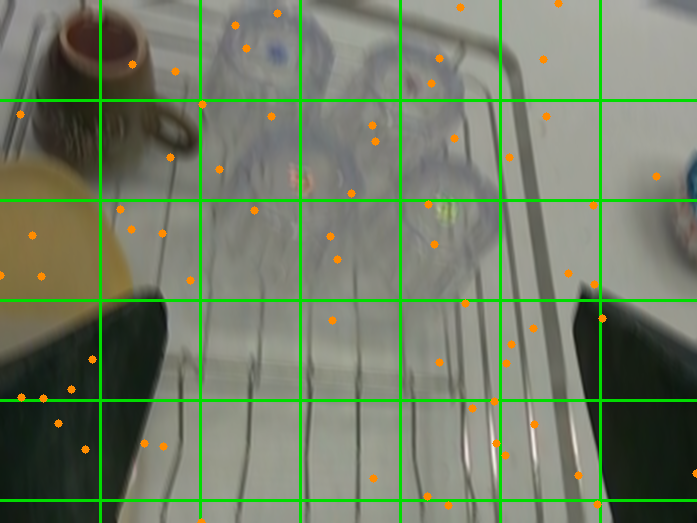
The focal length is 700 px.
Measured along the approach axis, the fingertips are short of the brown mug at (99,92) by twenty-one centimetres.
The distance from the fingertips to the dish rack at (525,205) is forty-three centimetres.
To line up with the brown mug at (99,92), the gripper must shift left.
